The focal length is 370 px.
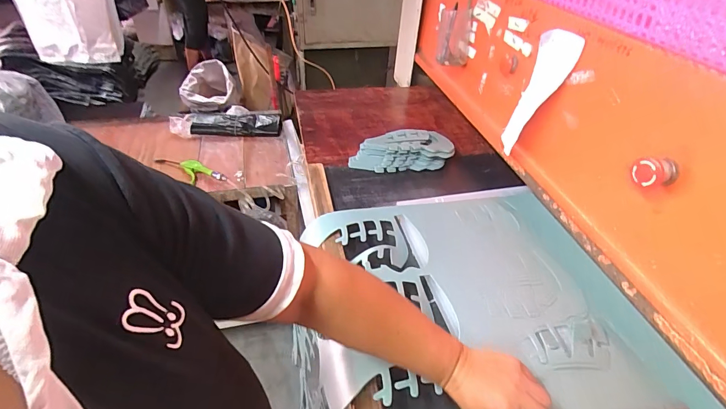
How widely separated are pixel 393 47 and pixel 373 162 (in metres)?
1.42

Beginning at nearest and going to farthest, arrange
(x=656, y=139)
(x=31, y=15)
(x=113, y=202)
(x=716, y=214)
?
1. (x=113, y=202)
2. (x=716, y=214)
3. (x=656, y=139)
4. (x=31, y=15)

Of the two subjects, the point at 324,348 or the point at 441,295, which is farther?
the point at 441,295

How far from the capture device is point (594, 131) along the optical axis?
54.0 cm

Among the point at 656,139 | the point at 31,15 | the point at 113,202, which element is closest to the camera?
the point at 113,202

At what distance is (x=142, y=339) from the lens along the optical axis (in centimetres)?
19.9

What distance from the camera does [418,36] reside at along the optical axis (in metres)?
1.17

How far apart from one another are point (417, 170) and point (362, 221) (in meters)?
0.24

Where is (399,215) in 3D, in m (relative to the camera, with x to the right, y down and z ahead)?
(0.066, 0.020, 0.661)

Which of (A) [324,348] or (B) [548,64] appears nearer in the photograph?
(A) [324,348]

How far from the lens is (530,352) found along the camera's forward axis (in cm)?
46.6

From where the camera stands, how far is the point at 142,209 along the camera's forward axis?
0.734 ft

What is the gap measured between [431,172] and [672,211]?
1.422 feet

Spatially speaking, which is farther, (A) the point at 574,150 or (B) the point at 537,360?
(A) the point at 574,150

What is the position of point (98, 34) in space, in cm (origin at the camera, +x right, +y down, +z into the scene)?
(-69.3, -44.4, 96.5)

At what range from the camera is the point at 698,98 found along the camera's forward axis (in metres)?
0.41

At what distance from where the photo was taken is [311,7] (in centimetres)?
179.4

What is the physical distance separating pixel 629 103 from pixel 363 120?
2.068ft

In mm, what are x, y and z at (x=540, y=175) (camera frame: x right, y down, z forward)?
(310, -50, 643)

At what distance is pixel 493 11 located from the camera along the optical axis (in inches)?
29.28

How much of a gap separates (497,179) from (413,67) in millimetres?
583

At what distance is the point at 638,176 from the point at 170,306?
1.670 feet

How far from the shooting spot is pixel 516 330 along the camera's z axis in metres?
0.49
